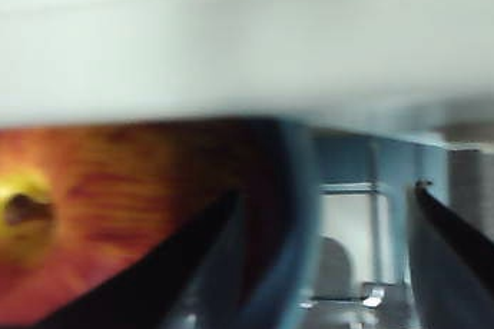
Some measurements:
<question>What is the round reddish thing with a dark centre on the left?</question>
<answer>An apple</answer>
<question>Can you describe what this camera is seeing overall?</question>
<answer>This is a blurry close-up with a red and yellow apple on the left and dark gripper fingers reaching in from below and the right. A pale, out-of-focus surface fills the top, and blue-grey surfaces with a whitish area and shiny metallic edges are visible toward the right.</answer>
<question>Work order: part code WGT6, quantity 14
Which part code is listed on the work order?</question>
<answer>The part code listed is WGT6.</answer>
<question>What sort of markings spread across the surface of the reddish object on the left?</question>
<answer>Yellowish streaks</answer>
